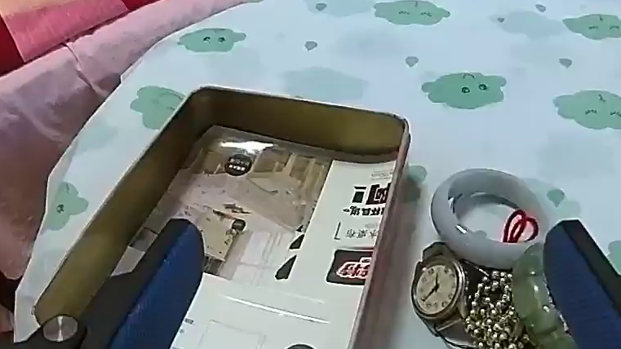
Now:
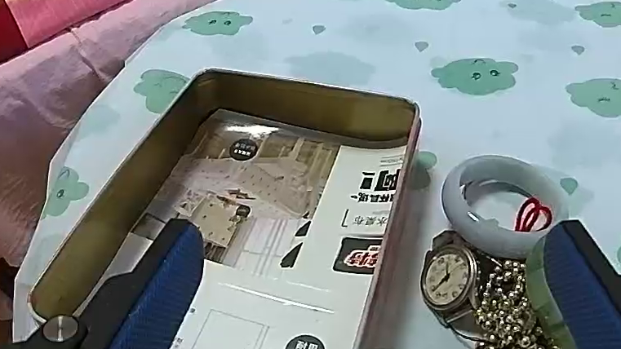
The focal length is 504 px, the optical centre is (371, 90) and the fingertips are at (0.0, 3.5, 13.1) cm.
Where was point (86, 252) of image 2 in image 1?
[87, 263]
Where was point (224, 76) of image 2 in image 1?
[218, 93]
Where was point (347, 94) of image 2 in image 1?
[338, 111]
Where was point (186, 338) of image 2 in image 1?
[186, 348]
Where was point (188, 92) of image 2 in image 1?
[185, 109]
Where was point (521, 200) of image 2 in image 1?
[509, 212]
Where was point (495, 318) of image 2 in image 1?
[483, 326]
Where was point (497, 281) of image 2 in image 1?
[485, 291]
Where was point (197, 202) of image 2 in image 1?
[194, 216]
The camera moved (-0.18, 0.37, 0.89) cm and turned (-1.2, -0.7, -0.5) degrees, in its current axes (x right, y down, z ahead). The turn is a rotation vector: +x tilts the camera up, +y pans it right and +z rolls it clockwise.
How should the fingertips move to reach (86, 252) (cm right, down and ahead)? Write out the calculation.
In image 1: (87, 263)
Lens distortion: too large to triangulate
Depth by eye ≈ 22.2 cm
Right of the camera ≈ -14.9 cm
Down from the camera ≈ 8.5 cm
From the fingertips = (right, down, depth) - fingertips = (-14.9, 8.5, 22.2) - (0.0, 3.5, 13.1) = (-14.9, 5.0, 9.1) cm
Between the fingers? no
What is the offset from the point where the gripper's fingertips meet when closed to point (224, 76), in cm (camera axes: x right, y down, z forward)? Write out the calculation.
In image 1: (218, 93)
Lens distortion: small
With the camera's turn undone = (218, 93) rotated by (1.2, 0.7, 0.5) degrees = (225, 81)
Shift in y = 81 - 76 = 5 px, too small to triangulate
Depth by eye ≈ 32.2 cm
Right of the camera ≈ -9.8 cm
Down from the camera ≈ -0.9 cm
From the fingertips = (right, down, depth) - fingertips = (-9.8, -0.9, 32.2) - (0.0, 3.5, 13.1) = (-9.8, -4.4, 19.1) cm
Between the fingers? no
